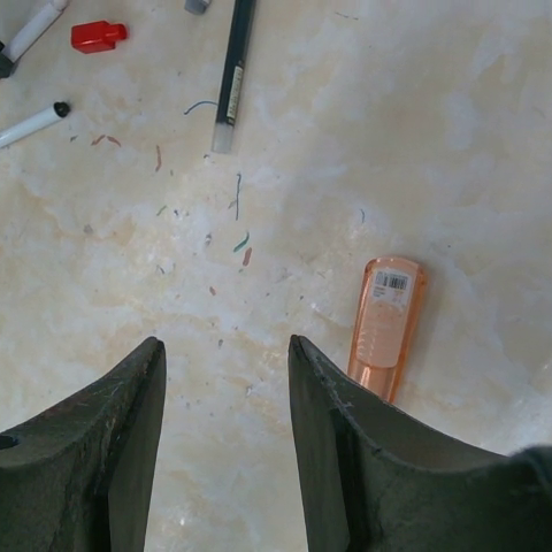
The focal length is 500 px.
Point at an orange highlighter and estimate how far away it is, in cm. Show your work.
Location: (393, 282)
Endpoints: (356, 319), (413, 334)
Size in pixels = sqrt((413 - 356)^2 + (334 - 319)^2) = 59 px
True size ≈ 2.5 cm
Depth = focal length * true size / size in pixels = 500 * 2.5 / 59 = 21.2 cm
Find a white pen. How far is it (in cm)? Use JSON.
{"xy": [52, 115], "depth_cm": 30.4}
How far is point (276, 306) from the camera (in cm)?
25.7
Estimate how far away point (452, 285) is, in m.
0.221
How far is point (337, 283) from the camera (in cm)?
24.3
